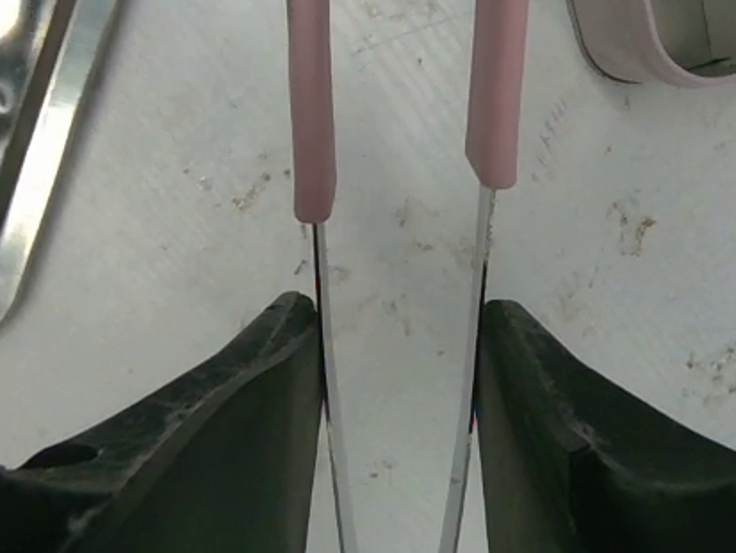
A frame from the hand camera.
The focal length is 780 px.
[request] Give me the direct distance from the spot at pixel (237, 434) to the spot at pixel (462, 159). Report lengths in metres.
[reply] 0.189
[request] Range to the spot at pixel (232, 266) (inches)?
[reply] 10.4
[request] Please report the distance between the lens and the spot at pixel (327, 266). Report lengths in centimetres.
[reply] 26.0
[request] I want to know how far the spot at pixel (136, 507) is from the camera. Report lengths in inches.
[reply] 2.0
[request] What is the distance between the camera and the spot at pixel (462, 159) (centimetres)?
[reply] 25.9
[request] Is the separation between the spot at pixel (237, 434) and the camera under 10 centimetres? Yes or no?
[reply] yes
